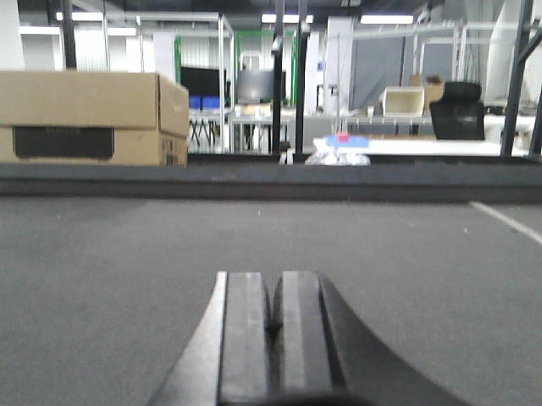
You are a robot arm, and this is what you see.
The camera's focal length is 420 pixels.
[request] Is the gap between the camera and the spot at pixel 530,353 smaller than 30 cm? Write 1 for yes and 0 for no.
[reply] 0
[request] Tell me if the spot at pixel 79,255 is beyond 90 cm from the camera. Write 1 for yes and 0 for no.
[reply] 0
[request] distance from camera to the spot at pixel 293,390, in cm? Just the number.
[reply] 7.0
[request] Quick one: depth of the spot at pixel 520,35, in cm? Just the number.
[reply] 173.3
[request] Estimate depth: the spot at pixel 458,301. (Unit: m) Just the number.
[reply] 0.499
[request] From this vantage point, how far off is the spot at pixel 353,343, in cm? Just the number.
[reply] 8.2
